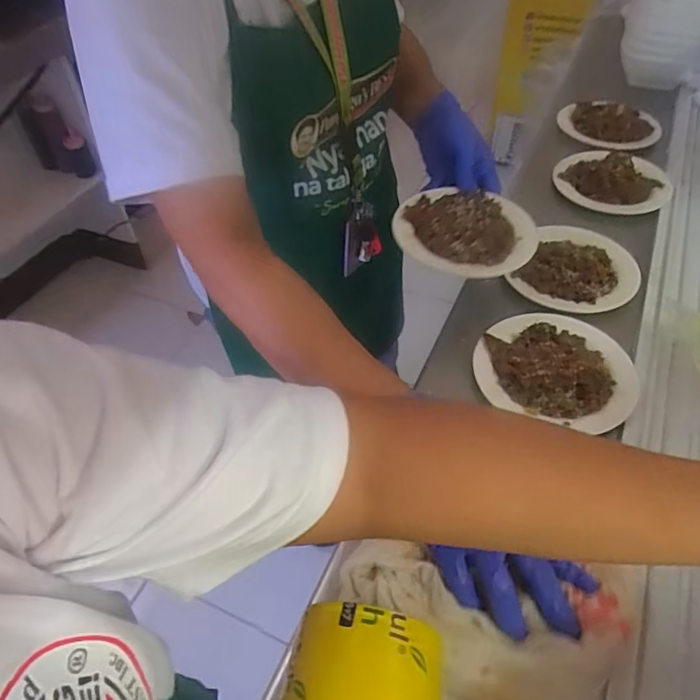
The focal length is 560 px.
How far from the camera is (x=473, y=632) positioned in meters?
0.368

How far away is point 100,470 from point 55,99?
1688 millimetres

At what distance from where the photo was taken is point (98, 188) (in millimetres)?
1780

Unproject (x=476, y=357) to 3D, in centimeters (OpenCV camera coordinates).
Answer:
(12.5, 0.8, 54.9)

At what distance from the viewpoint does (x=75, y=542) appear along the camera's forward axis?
196 mm

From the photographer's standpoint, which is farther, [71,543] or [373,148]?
[373,148]

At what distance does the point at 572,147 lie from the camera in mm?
825

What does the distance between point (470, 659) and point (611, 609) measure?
0.101 m

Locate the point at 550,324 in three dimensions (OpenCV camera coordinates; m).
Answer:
(0.204, -0.026, 0.564)

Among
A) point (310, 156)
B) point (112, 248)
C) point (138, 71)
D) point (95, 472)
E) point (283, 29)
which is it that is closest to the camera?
point (95, 472)

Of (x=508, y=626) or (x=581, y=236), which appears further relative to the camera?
(x=581, y=236)

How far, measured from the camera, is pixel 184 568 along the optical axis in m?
0.263

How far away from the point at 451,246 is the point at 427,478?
337 millimetres

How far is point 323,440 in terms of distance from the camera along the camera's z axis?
0.854 ft

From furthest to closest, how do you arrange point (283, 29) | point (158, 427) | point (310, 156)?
point (310, 156) → point (283, 29) → point (158, 427)

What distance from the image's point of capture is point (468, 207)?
23.62 inches

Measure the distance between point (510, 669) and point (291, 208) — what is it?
51.1 cm

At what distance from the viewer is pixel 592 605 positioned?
0.377m

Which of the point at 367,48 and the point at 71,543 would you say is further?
the point at 367,48

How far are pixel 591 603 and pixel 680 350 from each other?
0.894ft

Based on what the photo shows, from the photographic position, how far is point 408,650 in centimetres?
30.5

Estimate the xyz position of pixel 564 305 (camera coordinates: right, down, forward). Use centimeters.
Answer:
(22.8, -4.8, 59.0)

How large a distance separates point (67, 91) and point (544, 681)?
170.3 cm
